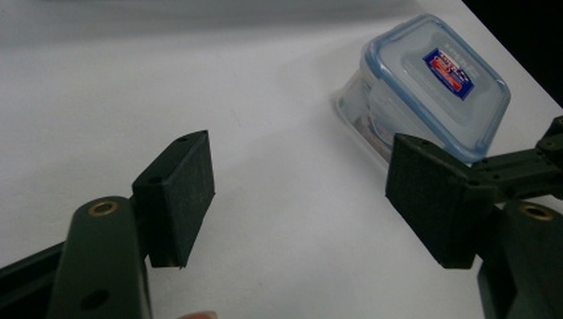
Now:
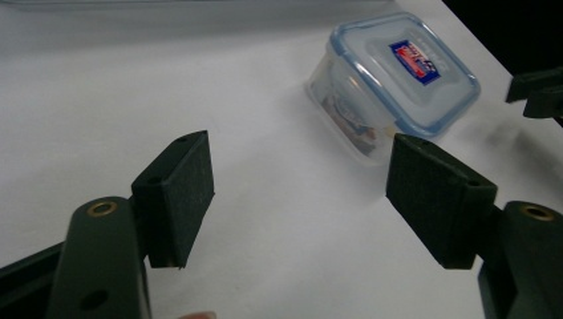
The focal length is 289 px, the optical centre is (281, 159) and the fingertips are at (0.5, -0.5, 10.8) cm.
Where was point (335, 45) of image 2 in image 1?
[372, 65]
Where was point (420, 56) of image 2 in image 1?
[452, 66]
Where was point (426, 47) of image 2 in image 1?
[455, 53]
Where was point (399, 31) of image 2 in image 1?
[427, 38]
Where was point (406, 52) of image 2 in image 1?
[440, 63]
